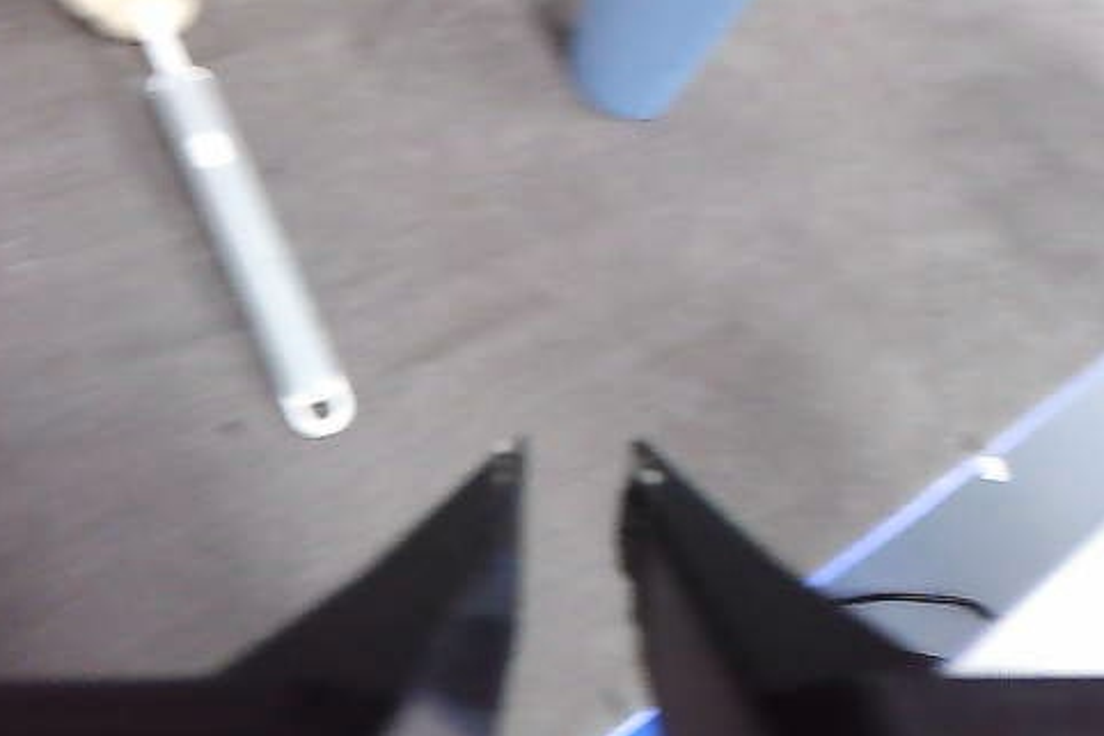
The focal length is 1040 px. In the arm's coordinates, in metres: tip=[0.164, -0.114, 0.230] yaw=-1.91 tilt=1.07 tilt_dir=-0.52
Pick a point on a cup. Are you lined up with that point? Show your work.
Cup: pixel (663, 3)
Spot straight below the gripper: below the picture
Error right in the picture ≈ 0.085 m
Error up in the picture ≈ 0.315 m
Picture right, in the arm's axes = (cos(yaw), sin(yaw)) = (cos(-1.91), sin(-1.91)) = (-0.333, -0.943)
Picture up, in the arm's axes = (-sin(yaw), cos(yaw)) = (0.943, -0.333)
Move = error right × picture right + error up × picture up = 0.085 × (-0.333, -0.943) + 0.315 × (0.943, -0.333) = (0.269, -0.185) m
Goal = tip + move = (0.164, -0.114) + (0.269, -0.185) = (0.433, -0.299) m
Length of the move = √(0.269² + (-0.185)²) = 0.326 m
Lined up (within 0.02 m)? 0.326 ≥ 0.02, so no
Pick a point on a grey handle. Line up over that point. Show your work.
Grey handle: pixel (317, 402)
Spot straight below the gripper: below the picture
Error right in the picture ≈ -0.028 m
Error up in the picture ≈ 0.134 m
Picture right, in the arm's axes = (cos(yaw), sin(yaw)) = (cos(-1.91), sin(-1.91)) = (-0.333, -0.943)
Picture up, in the arm's axes = (-sin(yaw), cos(yaw)) = (0.943, -0.333)
Move = error right × picture right + error up × picture up = -0.028 × (-0.333, -0.943) + 0.134 × (0.943, -0.333) = (0.136, -0.018) m
Goal = tip + move = (0.164, -0.114) + (0.136, -0.018) = (0.300, -0.132) m
Length of the move = √(0.136² + (-0.018)²) = 0.137 m
Lined up before the move (within 0.02 m)? 0.137 ≥ 0.02, so no
